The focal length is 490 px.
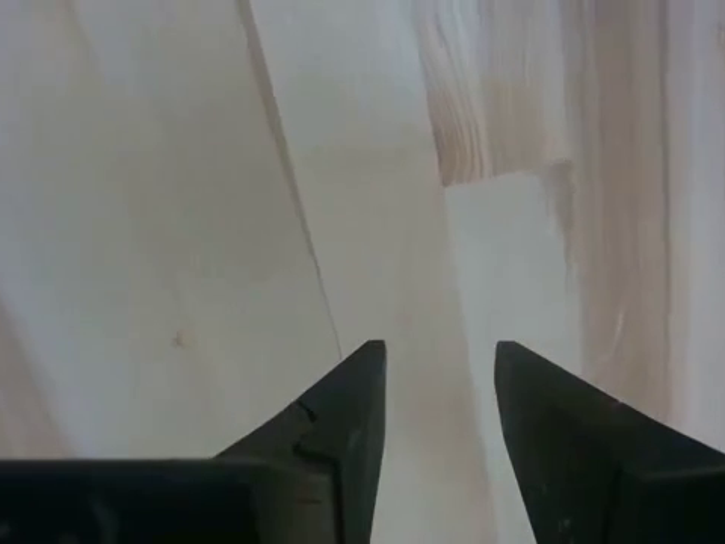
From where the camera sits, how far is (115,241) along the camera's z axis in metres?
0.15

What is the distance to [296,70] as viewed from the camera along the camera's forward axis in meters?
0.14

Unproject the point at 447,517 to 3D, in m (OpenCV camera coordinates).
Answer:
(0.035, 0.101, 0.198)

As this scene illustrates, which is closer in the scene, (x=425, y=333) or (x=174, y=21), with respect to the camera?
(x=174, y=21)

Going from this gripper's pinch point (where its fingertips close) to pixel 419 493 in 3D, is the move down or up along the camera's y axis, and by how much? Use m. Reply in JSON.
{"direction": "down", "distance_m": 0.069}

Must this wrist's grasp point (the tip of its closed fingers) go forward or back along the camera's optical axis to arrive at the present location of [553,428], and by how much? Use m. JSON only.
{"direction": "back", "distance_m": 0.035}

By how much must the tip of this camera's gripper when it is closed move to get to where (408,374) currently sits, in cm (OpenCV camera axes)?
(-0.1, 1.7, 6.7)

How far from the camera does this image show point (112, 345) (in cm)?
16.1

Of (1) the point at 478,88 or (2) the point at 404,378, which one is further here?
(2) the point at 404,378

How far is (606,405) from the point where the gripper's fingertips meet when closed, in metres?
0.04

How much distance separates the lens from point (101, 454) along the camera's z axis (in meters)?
0.17

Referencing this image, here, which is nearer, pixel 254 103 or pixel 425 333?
pixel 254 103

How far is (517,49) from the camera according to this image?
14.5cm

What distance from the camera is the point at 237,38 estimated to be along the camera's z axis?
138mm

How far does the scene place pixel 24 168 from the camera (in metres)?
0.14

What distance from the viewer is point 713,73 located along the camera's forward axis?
153 millimetres

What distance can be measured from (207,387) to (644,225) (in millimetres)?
162

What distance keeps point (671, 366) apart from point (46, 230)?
224mm

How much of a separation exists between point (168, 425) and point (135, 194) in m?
0.08

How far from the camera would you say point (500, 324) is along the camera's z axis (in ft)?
0.57

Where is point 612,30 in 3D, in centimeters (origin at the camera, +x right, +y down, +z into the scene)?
(7.7, -7.4, 14.6)

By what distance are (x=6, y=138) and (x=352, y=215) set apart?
0.10 m

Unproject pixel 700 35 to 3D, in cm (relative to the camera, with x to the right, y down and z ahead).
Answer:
(10.8, -7.5, 14.9)

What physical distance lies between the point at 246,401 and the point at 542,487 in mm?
117

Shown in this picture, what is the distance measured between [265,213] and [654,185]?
13.2 centimetres
